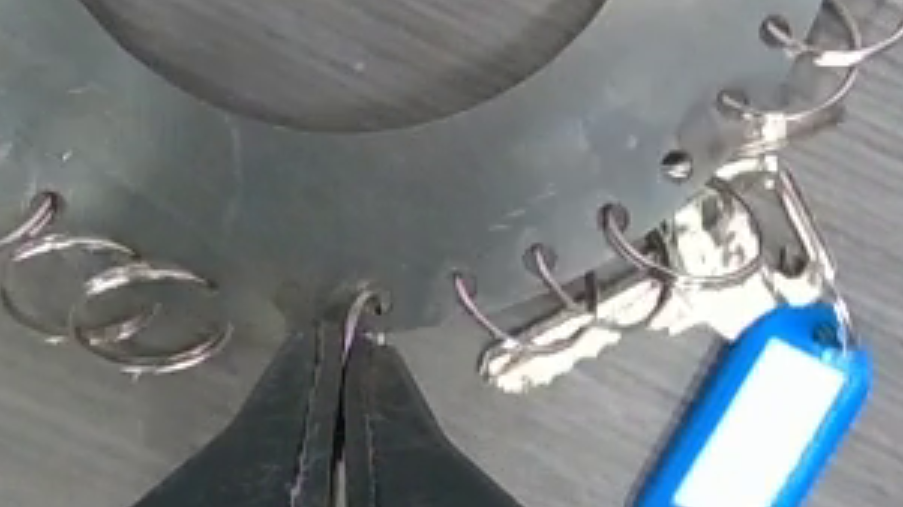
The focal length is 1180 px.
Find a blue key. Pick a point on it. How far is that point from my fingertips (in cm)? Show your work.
Where the fingertips would meet: pixel (339, 372), depth ≈ 14.9 cm
Blue key: pixel (772, 412), depth ≈ 17.2 cm
Ahead = object depth - fingertip depth = 17.2 - 14.9 = 2.3 cm
Right of the fingertips ≈ 6.3 cm
Down from the fingertips ≈ 0.9 cm
Total distance = √(ahead² + right² + down²) = √(2.3² + 6.3² + 0.9²) = 6.8 cm
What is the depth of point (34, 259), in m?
0.166
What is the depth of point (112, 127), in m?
0.162
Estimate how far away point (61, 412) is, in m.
0.171
